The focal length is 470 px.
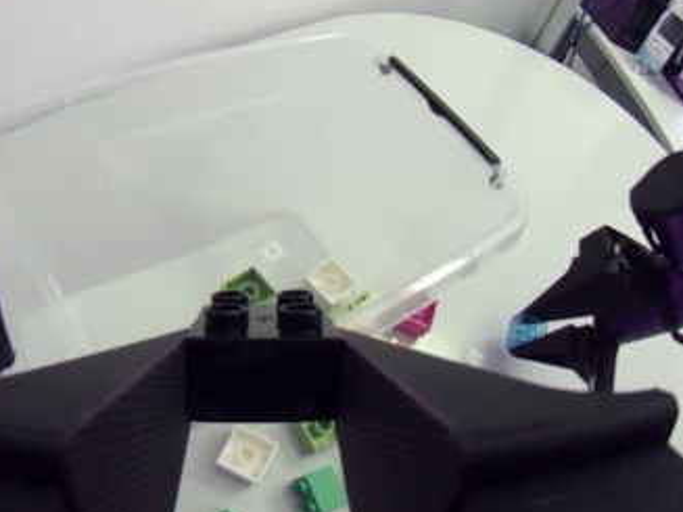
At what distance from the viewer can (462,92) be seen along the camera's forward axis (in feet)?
2.129

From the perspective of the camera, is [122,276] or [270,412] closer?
[270,412]

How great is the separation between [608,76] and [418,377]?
1434 mm

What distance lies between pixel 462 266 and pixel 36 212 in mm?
248

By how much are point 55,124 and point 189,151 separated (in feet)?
0.323

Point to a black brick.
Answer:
[266, 327]

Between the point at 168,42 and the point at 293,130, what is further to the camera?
the point at 168,42

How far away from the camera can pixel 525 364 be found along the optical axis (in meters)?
0.427

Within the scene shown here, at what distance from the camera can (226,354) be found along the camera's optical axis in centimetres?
9.5

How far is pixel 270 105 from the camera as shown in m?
0.317

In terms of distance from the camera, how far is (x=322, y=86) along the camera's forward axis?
33.5cm

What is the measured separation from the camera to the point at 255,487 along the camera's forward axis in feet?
0.991

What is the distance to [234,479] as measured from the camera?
0.301 meters

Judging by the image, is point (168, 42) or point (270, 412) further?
point (168, 42)

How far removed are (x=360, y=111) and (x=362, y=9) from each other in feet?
1.592

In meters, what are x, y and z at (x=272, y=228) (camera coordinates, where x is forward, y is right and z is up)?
(0.422, -0.062, 0.024)

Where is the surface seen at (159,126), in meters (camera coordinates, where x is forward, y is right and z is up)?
(0.269, -0.111, 0.080)

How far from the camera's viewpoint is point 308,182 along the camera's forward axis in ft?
1.361
